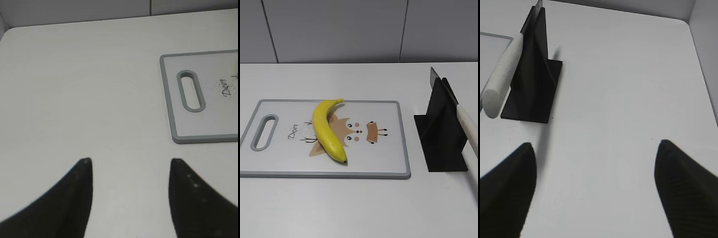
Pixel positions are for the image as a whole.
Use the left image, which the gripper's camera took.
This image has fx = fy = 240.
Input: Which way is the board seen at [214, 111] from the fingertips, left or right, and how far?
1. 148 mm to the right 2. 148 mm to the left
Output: 1
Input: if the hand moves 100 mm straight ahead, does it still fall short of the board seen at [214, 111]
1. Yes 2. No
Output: 1
